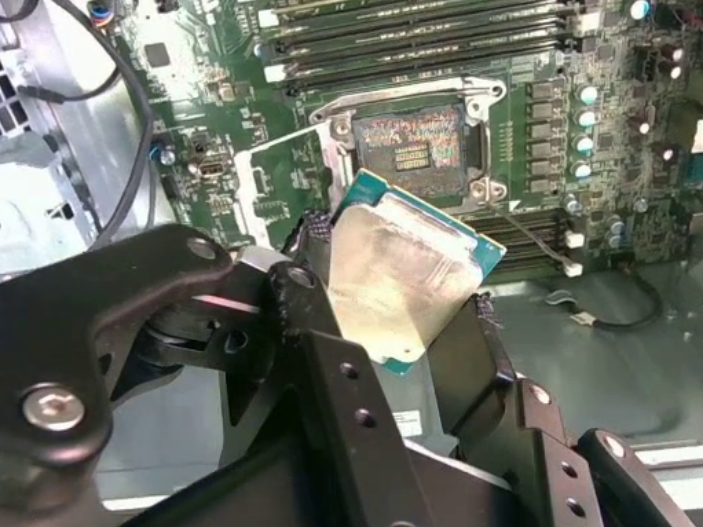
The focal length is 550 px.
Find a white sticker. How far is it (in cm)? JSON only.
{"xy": [414, 424], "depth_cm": 26.7}
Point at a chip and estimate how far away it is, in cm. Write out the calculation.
Position in the image: (414, 149)
Edges: (358, 159), (464, 150)
Apparent span = sqrt((464 - 358)**2 + (159 - 150)**2) = 106 px
Actual span ~ 5.8 cm
Depth = focal length * actual span / apparent span = 550 * 5.8 / 106 = 30.1 cm
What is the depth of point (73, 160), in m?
0.32
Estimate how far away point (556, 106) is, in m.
0.28
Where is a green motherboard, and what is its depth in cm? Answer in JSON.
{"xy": [560, 110], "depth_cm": 28.4}
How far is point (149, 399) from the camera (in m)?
0.32
